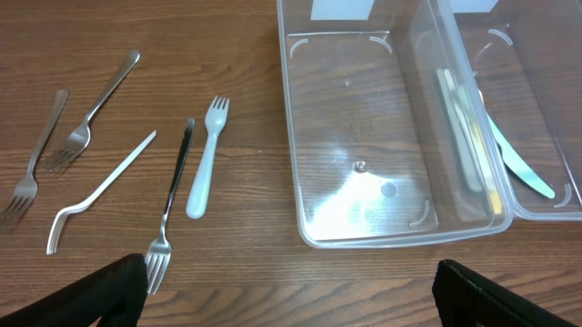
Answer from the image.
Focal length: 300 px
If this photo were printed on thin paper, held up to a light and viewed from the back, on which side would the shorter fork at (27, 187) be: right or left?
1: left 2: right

2: right

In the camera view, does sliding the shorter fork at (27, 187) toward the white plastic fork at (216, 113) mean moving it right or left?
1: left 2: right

2: right

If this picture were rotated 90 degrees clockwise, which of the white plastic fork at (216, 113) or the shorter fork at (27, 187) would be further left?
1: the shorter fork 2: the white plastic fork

1: the shorter fork

